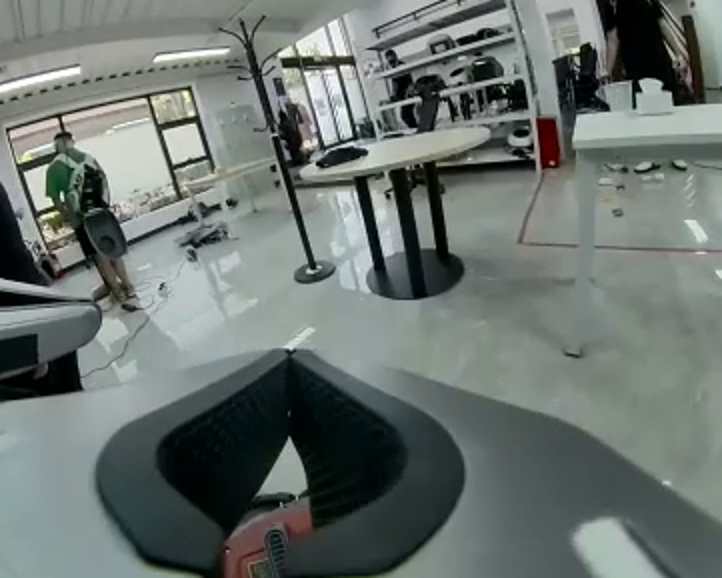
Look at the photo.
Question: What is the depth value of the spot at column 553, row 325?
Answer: Roughly 1.196 m.

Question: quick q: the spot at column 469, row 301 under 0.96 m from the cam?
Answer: no

